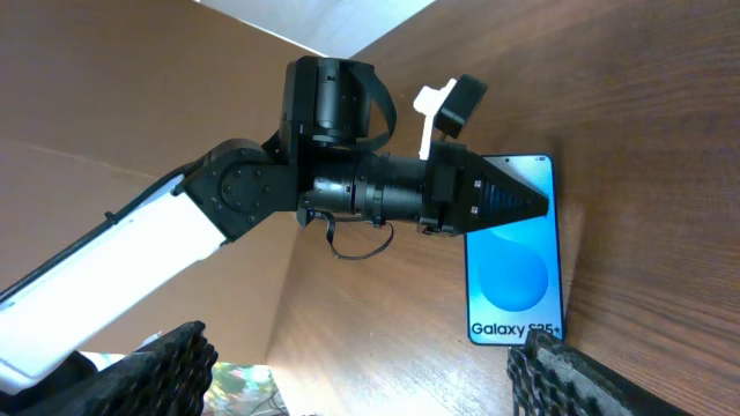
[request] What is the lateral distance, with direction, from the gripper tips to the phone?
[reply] 11.8 centimetres right
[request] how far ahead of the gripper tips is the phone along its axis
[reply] 19.3 centimetres
